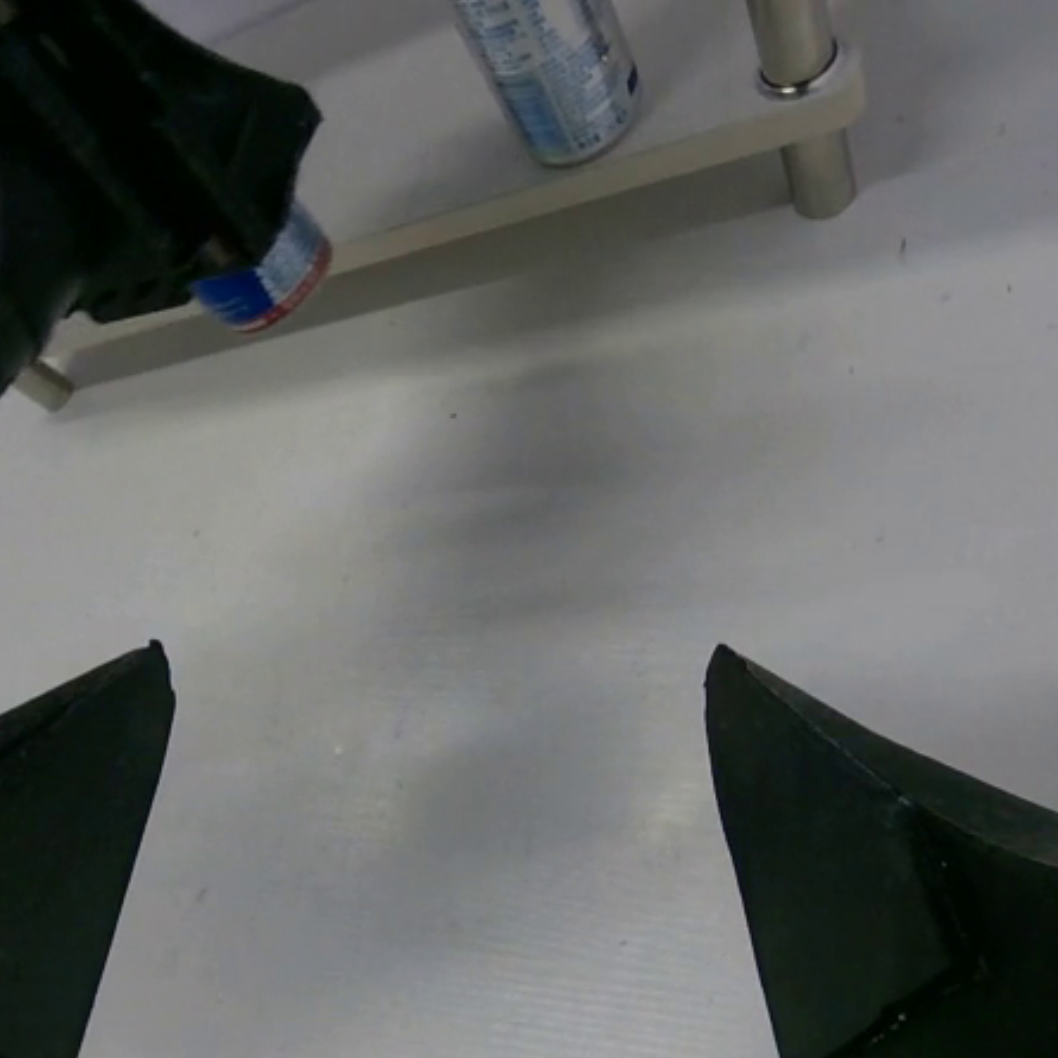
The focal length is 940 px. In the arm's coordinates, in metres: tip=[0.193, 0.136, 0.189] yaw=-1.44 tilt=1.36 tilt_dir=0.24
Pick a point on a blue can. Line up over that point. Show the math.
Blue can: at (555, 55)
Spot straight below the gripper: (725, 850)
Gap right in the image ≈ -0.001 m
Gap up in the image ≈ 0.252 m
Image right, in the arm's axes = (cos(yaw), sin(yaw)) = (cos(-1.44), sin(-1.44)) = (0.130, -0.991)
Image up, in the arm's axes = (-sin(yaw), cos(yaw)) = (0.991, 0.130)
Move = gap right · image right + gap up · image up = -0.001 · (0.130, -0.991) + 0.252 · (0.991, 0.130) = (0.250, 0.034) m
New position = tip + move = (0.193, 0.136) + (0.250, 0.034) = (0.443, 0.170) m
Length of the move = √(0.250² + 0.034²) = 0.252 m
Lined up already (within 0.02 m)? 0.252 ≥ 0.02, so no
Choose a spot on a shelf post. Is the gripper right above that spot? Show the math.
Shelf post: at (814, 174)
Spot straight below the gripper: (725, 850)
Gap right in the image ≈ 0.070 m
Gap up in the image ≈ 0.246 m
Image right, in the arm's axes = (cos(yaw), sin(yaw)) = (cos(-1.44), sin(-1.44)) = (0.130, -0.991)
Image up, in the arm's axes = (-sin(yaw), cos(yaw)) = (0.991, 0.130)
Move = gap right · image right + gap up · image up = 0.070 · (0.130, -0.991) + 0.246 · (0.991, 0.130) = (0.253, -0.037) m
New position = tip + move = (0.193, 0.136) + (0.253, -0.037) = (0.446, 0.099) m
Length of the move = √(0.253² + (-0.037)²) = 0.256 m
Lined up (within 0.02 m)? 0.256 ≥ 0.02, so no
